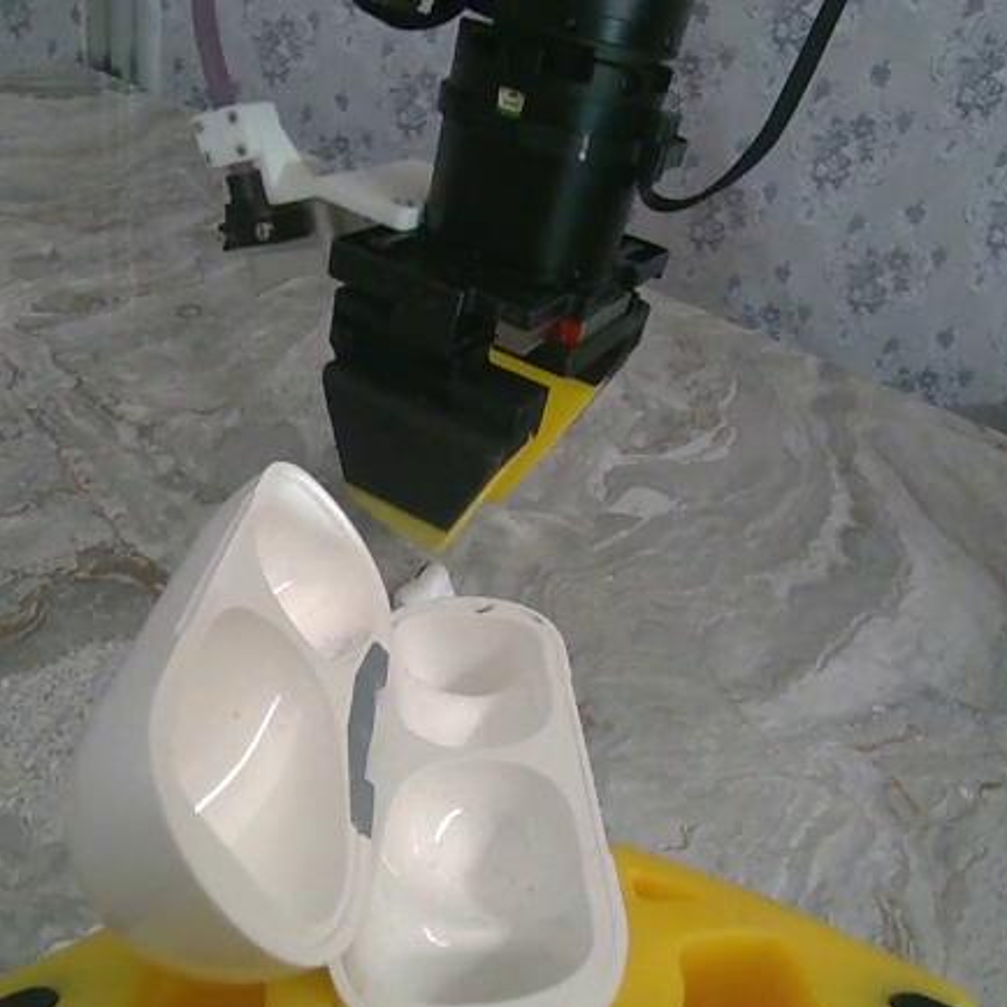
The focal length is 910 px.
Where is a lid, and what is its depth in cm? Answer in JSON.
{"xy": [221, 799], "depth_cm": 5.9}
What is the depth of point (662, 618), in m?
0.356
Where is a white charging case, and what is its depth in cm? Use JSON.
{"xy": [277, 817], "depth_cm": 6.3}
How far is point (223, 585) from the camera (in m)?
0.073
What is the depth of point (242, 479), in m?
0.360
